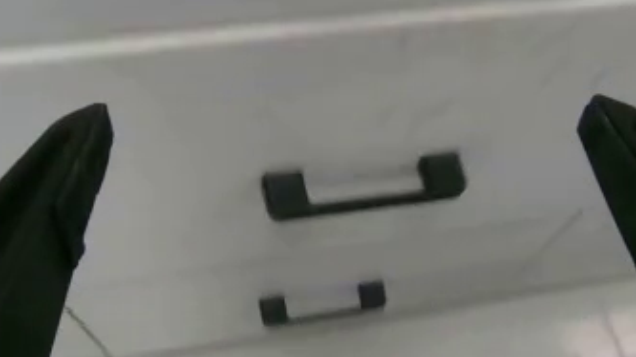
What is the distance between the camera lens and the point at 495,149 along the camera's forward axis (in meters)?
0.327

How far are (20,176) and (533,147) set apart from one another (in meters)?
0.286

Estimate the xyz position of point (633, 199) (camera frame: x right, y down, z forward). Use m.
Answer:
(0.056, 0.004, 0.112)

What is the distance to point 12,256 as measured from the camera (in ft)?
0.282

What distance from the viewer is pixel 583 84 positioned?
28.2cm

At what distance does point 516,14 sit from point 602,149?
0.118 m

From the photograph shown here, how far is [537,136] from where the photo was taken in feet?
1.063

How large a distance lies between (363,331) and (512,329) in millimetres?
152

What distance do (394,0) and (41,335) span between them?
6.19 inches

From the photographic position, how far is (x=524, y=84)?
0.895 ft

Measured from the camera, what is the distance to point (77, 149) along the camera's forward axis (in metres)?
0.111

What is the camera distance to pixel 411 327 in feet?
2.080

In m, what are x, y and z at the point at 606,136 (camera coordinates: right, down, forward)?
(0.056, -0.008, 0.122)

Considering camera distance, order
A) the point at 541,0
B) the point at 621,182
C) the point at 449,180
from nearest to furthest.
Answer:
1. the point at 621,182
2. the point at 541,0
3. the point at 449,180

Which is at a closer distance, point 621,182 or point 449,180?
point 621,182

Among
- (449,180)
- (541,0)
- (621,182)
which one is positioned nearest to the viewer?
(621,182)

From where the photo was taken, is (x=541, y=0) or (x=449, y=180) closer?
(x=541, y=0)

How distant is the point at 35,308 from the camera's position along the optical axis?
0.091 m

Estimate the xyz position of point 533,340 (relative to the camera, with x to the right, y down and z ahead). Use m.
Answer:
(0.216, 0.163, 0.640)

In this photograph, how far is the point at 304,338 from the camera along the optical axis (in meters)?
0.632

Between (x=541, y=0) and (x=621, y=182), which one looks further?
(x=541, y=0)

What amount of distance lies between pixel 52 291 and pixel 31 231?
12mm
